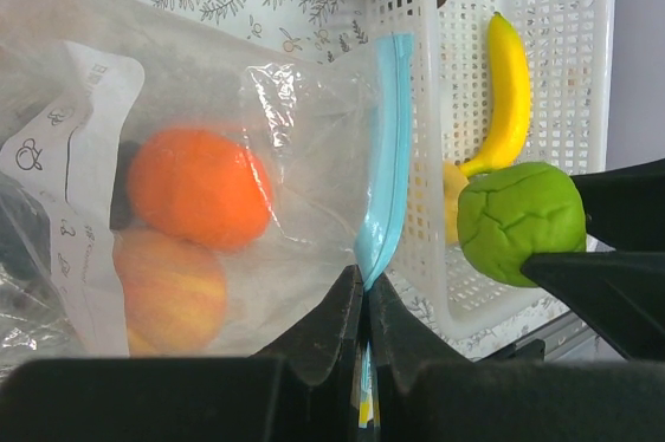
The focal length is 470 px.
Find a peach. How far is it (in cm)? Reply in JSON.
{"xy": [172, 277], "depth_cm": 23.8}
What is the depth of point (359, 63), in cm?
37.5
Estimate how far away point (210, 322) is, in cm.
24.7
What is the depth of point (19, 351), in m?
0.261
